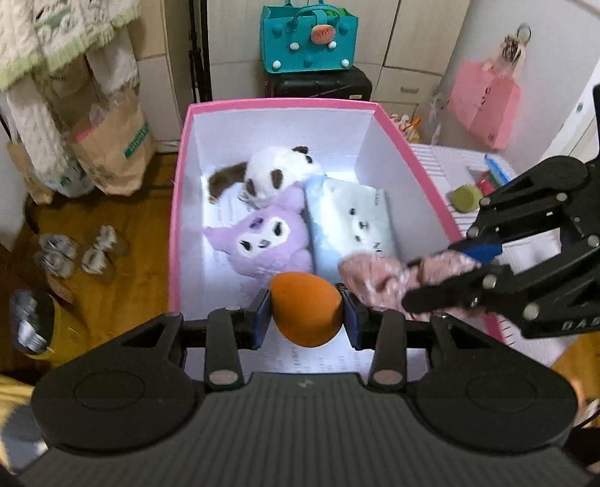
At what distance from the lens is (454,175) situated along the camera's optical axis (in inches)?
16.11

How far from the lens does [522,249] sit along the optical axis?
339mm

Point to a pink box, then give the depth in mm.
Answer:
(278, 103), 265 mm

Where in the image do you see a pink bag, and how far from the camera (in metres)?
(486, 101), 0.790 metres

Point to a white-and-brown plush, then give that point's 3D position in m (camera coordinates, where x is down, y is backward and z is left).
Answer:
(278, 172), at (-0.055, -0.258, 0.023)

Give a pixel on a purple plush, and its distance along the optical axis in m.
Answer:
(263,240), 0.245 m

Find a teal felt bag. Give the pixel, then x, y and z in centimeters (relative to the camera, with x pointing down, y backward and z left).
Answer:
(309,41), at (-57.7, -71.2, -2.2)

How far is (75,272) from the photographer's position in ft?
2.88

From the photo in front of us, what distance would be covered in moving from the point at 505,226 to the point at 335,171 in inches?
9.94

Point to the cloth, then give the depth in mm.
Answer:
(371,277), 139 mm

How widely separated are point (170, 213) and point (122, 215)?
9.52 inches

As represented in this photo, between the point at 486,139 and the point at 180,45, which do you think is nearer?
the point at 486,139

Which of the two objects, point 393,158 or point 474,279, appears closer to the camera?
point 474,279

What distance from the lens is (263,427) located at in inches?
1.76

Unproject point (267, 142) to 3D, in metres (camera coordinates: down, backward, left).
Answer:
(-0.099, -0.302, 0.039)

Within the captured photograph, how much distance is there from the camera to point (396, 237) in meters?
0.28

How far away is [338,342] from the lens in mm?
239

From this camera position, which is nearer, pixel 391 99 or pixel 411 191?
pixel 411 191

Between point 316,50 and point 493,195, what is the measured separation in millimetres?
809

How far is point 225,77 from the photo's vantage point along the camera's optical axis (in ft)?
2.99

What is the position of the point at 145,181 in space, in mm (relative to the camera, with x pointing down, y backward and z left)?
(-240, -1173, 749)

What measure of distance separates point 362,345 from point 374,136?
0.840ft

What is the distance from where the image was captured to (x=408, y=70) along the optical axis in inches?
40.67
